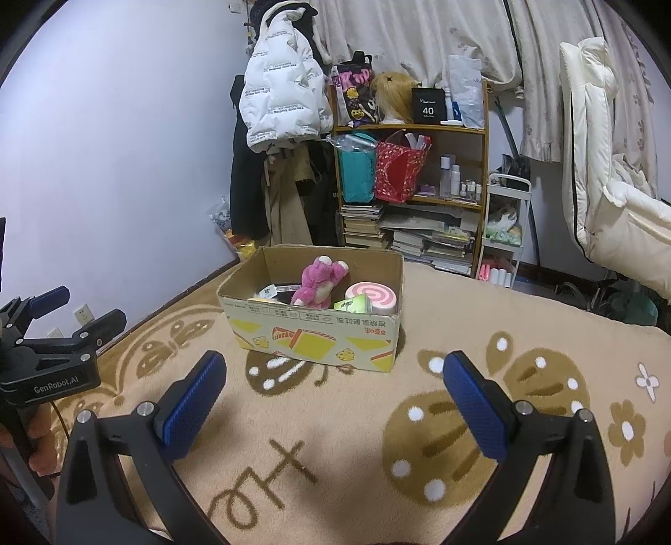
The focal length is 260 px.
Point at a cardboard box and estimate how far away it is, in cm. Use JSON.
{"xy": [310, 336], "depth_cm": 32.4}
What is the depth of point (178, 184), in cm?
105.5
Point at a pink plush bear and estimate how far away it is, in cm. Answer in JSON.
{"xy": [321, 281], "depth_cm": 38.8}
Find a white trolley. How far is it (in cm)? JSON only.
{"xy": [503, 227], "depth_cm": 91.5}
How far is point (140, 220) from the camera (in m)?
0.937
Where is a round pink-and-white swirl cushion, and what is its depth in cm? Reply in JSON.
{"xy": [375, 296], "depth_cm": 38.6}
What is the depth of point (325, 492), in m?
0.203
